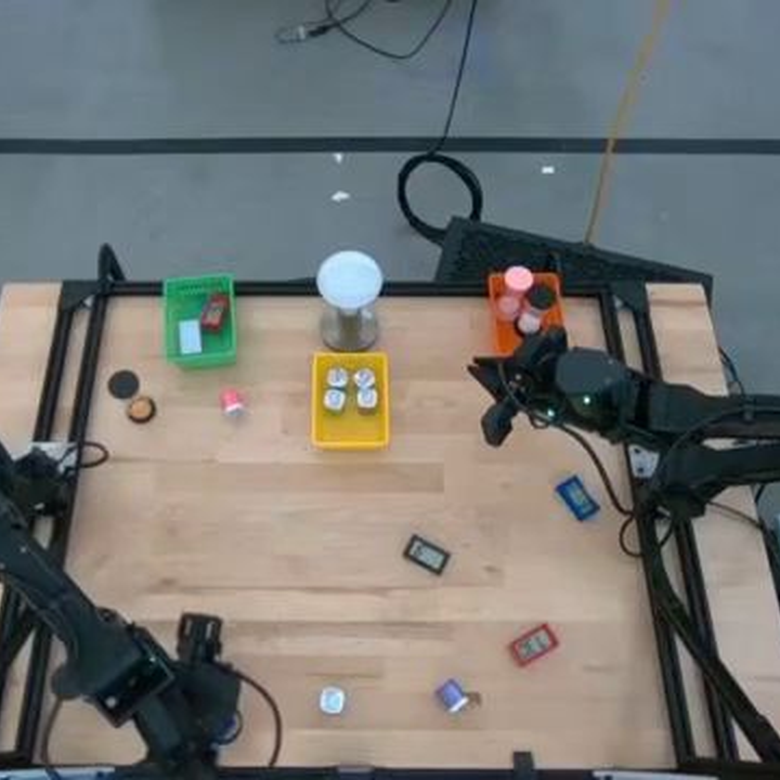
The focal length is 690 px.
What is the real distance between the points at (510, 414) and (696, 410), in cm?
20.6
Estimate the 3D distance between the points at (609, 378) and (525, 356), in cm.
10.5
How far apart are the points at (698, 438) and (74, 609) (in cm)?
69.3
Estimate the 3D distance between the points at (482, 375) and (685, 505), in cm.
32.2
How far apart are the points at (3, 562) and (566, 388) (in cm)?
64.4
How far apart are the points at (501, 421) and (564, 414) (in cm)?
7.9
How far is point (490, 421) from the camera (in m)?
0.843
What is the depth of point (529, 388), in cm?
82.7
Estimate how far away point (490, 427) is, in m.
0.847
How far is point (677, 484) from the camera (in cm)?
89.4
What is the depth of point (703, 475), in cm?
88.2
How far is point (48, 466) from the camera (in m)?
0.926
